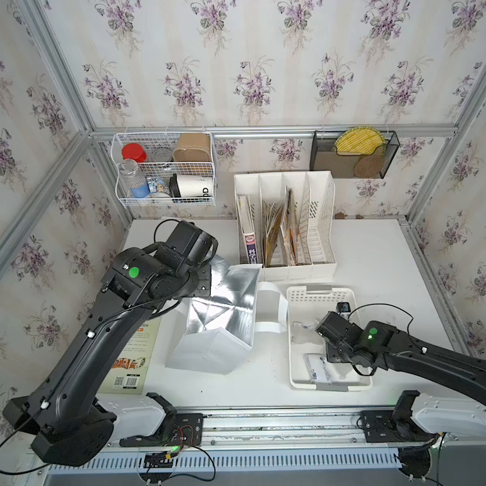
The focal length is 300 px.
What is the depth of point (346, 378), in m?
0.816
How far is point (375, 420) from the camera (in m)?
0.756
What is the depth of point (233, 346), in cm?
65.1
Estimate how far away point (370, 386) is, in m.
0.739
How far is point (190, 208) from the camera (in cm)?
123.7
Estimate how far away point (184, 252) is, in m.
0.452
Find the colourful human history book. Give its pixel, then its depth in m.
(290, 241), 0.912 m
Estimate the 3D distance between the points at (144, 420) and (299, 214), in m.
0.807
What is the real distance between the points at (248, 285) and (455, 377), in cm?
53.4
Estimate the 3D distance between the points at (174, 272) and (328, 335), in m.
0.379
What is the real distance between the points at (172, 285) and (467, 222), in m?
0.993
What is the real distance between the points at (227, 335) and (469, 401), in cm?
47.7
